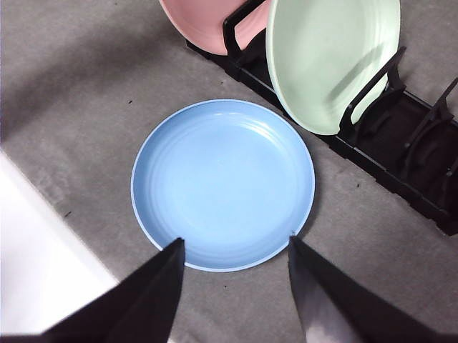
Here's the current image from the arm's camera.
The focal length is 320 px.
**Question:** Were the rack seen at (422, 164) exchanged with an item placed at the very middle of the picture, in which direction, left or right, would the rack seen at (422, 164) be carried?
**Answer:** Left.

**Question:** To bring the rack seen at (422, 164) to the middle of the view, should the viewport pan right or left?
**Answer:** Right.

